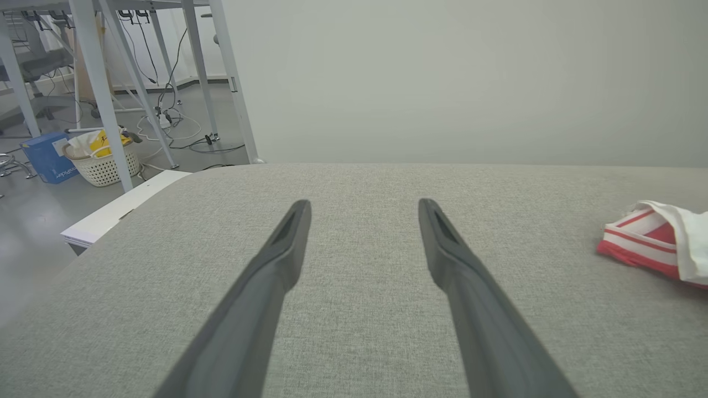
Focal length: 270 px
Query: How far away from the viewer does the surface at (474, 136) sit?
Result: 0.630 m
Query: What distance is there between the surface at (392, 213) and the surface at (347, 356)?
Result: 0.163 m
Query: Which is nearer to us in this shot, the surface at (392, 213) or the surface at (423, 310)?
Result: the surface at (423, 310)
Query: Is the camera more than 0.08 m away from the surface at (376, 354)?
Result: yes
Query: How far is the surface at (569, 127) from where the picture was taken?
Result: 0.591 m
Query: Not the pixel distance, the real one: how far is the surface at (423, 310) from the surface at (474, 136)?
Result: 0.526 m
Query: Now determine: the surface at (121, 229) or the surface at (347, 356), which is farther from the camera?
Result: the surface at (121, 229)
